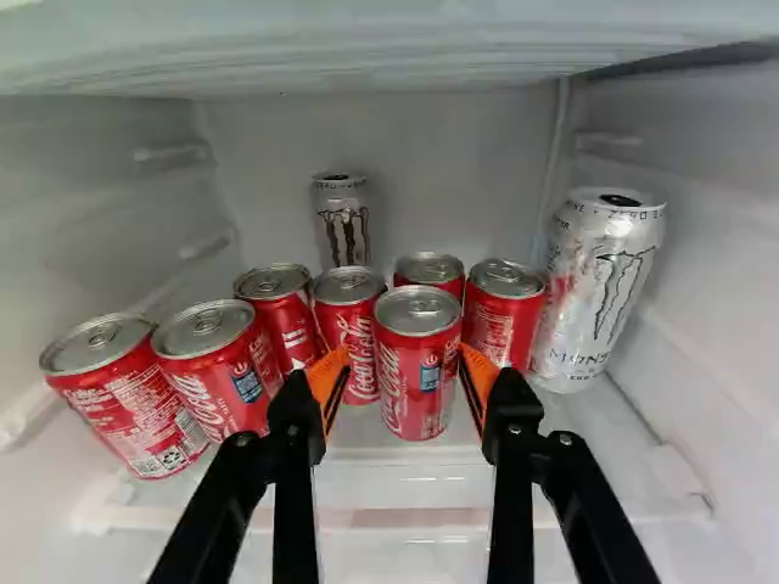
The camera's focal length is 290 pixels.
Using clock directions with 12 straight ahead, is the tall white can at (599, 286) nearer 3 o'clock or 9 o'clock for someone in front of the camera facing it?
9 o'clock.
If this image were shown on a transparent display and viewed from its front, is the red can at (416, 383) to the right or left of the tall white can at (599, 286)?
Left.
A curtain is raised over the photo from its bottom edge. Which of the tall white can at (599, 286) or the red can at (416, 383) gets covered first?
The red can.
